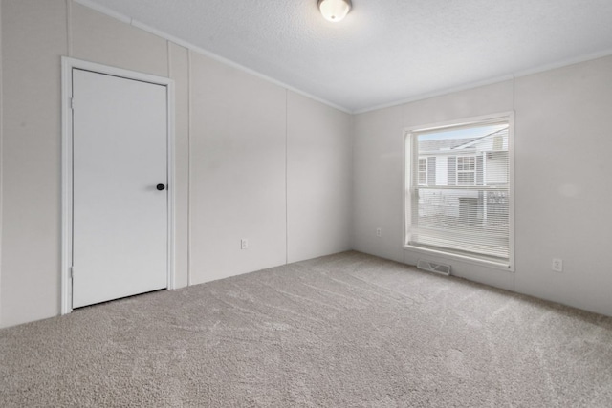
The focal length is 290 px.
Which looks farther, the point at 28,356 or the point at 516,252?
the point at 516,252

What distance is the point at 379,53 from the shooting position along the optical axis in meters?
2.82

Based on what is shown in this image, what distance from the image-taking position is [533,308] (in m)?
2.59

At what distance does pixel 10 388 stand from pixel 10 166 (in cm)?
156

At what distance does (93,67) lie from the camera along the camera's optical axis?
2.48 meters

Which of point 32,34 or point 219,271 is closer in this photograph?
point 32,34

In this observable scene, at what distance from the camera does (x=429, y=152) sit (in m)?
3.80

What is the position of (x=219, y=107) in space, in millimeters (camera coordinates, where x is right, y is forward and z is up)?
(-964, 3221, 1076)

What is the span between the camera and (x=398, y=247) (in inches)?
161

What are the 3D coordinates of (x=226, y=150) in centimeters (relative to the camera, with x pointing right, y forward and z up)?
(-91, 328, 61)

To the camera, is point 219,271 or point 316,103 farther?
point 316,103

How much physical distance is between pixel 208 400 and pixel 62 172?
214 cm

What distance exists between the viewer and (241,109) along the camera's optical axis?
339 centimetres

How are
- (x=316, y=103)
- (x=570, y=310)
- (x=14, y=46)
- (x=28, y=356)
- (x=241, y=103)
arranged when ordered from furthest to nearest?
(x=316, y=103), (x=241, y=103), (x=570, y=310), (x=14, y=46), (x=28, y=356)

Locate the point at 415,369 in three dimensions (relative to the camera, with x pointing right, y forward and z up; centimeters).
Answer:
(65, 171, -98)

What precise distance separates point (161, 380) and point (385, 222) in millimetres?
3348

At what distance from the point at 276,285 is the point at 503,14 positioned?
303 centimetres

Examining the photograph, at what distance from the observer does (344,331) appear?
7.09 ft

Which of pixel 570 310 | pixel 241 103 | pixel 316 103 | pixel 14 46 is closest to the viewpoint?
pixel 14 46

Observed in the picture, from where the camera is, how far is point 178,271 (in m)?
3.00

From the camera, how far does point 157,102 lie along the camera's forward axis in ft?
9.27

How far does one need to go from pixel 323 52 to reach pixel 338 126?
1.70 m

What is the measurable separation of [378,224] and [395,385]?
2.90 meters
